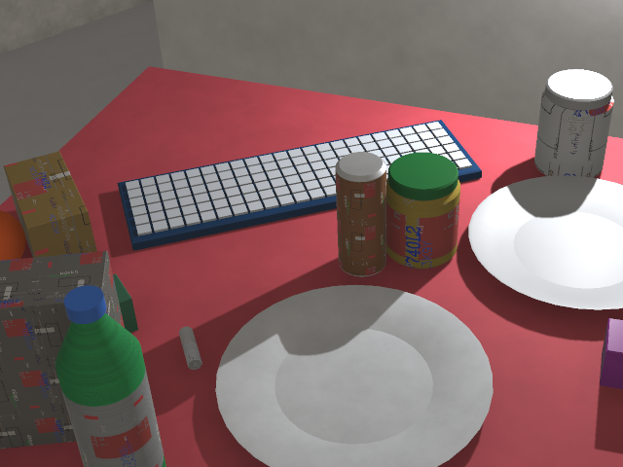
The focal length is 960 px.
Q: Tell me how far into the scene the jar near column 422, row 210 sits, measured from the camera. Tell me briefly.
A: Somewhere near 100.6 cm.
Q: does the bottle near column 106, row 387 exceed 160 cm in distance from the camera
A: no
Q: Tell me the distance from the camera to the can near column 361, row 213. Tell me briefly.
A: It's roughly 99.8 cm from the lens.
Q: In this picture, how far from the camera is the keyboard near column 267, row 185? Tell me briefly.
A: It's 117.4 cm away.
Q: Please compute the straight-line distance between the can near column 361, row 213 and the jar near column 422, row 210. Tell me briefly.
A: Best guess: 6.5 cm.
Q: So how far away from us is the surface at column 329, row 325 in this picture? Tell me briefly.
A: The depth is 98.8 cm.
